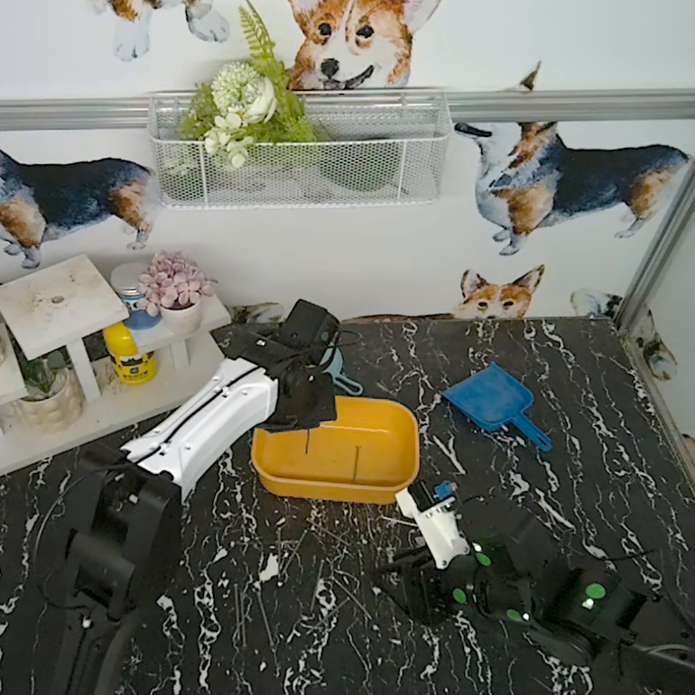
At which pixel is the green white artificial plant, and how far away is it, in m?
(245, 103), 0.801 m
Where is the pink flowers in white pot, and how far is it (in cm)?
(171, 288), 92.9 cm
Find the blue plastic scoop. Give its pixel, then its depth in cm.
(492, 397), 113.4 cm
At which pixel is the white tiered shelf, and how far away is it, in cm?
(65, 372), 105.3 cm
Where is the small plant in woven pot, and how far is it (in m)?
(51, 403), 1.023 m
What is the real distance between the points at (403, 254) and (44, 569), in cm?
76.9
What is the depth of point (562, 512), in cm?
99.7
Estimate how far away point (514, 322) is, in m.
1.251
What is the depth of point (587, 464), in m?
1.048
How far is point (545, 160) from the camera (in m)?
1.040
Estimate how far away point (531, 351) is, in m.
1.207
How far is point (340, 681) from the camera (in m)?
0.843
